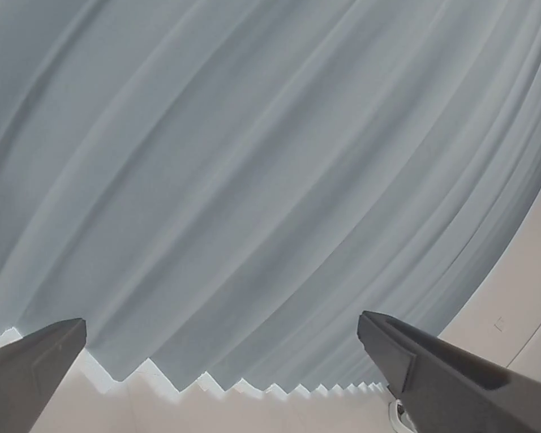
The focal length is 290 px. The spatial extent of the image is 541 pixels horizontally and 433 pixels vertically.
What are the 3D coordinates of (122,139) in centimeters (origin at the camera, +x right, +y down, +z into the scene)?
(-23.4, -12.0, 41.6)

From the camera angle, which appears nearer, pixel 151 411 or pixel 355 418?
pixel 151 411

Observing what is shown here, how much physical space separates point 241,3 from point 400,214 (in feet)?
2.40

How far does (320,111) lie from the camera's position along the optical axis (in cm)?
57.4

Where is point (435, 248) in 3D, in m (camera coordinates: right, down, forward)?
(0.692, 0.146, 1.184)

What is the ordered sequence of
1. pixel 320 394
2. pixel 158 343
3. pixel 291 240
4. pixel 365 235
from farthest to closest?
1. pixel 320 394
2. pixel 365 235
3. pixel 291 240
4. pixel 158 343

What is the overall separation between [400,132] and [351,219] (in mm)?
252

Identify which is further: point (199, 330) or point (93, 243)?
point (199, 330)

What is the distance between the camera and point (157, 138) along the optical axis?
47.4cm

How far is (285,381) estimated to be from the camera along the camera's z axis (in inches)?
47.06

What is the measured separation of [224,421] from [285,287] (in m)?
0.53

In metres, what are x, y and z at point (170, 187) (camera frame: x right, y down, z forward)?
(-0.168, -0.048, 0.473)

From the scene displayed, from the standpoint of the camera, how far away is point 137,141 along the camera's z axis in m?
0.47

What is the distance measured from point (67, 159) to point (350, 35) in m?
0.59

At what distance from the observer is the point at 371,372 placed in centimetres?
176.4

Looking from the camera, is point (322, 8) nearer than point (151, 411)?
Yes

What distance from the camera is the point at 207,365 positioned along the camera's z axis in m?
0.79

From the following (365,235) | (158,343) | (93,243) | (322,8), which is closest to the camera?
(322,8)

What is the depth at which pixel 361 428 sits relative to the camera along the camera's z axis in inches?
56.01

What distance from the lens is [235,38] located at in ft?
1.48

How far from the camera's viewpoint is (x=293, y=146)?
583mm

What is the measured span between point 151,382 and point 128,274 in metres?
0.51

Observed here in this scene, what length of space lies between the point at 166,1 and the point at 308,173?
1.320 ft
